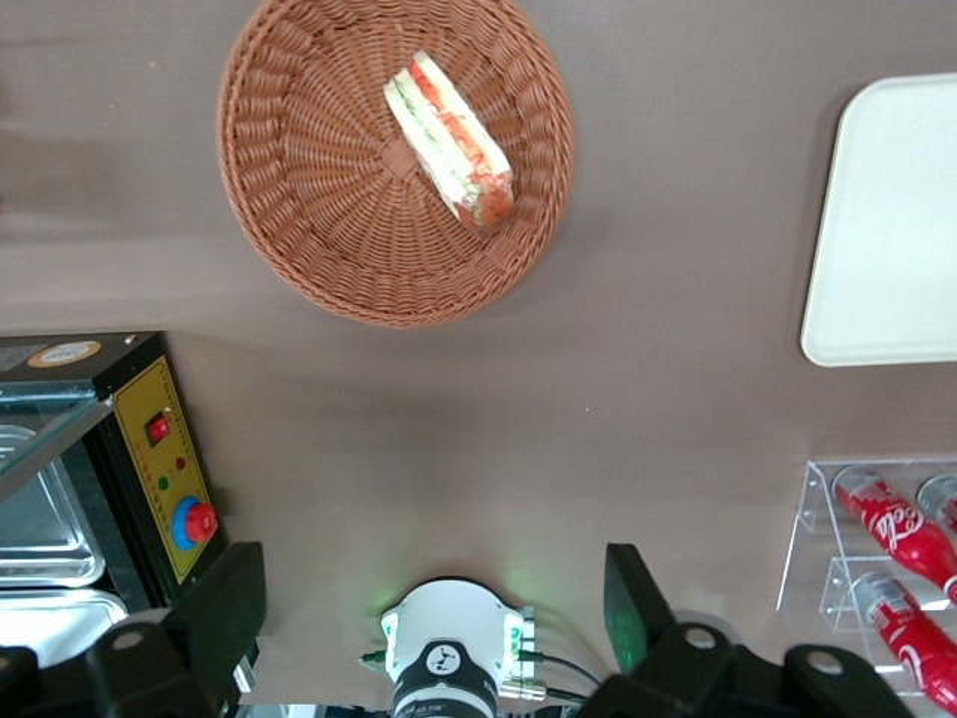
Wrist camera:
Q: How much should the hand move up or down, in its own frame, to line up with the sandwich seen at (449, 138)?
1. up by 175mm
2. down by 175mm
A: 1
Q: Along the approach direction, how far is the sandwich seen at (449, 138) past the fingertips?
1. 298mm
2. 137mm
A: 1
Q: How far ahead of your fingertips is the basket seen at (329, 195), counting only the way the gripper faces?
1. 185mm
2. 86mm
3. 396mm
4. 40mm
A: 3
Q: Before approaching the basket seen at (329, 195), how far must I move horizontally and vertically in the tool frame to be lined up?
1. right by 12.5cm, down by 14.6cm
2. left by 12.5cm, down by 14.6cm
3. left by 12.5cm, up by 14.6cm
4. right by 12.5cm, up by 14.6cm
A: 3
